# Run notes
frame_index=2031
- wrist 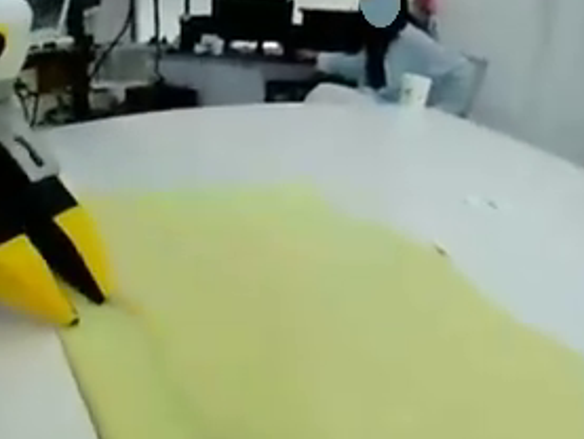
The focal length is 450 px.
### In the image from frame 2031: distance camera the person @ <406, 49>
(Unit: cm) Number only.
175

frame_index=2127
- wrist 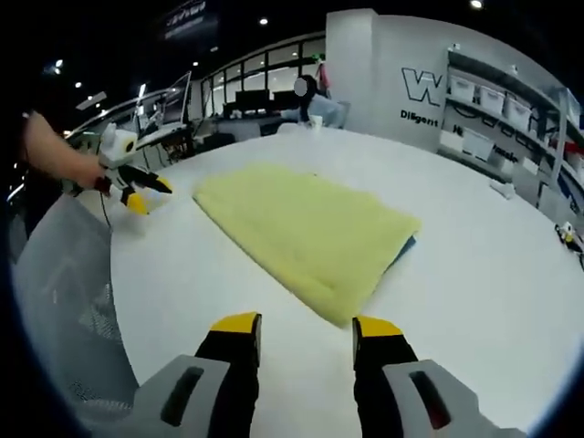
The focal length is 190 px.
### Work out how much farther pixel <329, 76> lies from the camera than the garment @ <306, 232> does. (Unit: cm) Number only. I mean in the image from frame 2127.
184

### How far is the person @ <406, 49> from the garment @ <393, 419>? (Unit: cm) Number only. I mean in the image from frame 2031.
185

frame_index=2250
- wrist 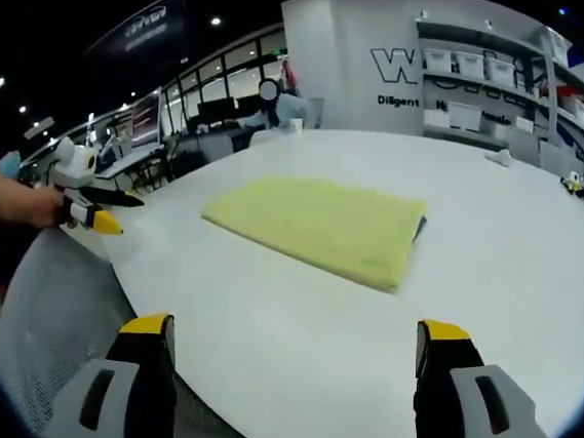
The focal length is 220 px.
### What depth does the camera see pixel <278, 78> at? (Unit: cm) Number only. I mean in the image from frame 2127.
335

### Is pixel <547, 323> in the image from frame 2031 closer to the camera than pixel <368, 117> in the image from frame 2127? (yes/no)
Yes

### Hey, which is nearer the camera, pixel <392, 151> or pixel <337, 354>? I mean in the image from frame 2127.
pixel <337, 354>

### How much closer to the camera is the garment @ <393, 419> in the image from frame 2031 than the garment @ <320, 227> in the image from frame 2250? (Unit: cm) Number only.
17

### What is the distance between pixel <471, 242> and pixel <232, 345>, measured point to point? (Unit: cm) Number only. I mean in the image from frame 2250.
33

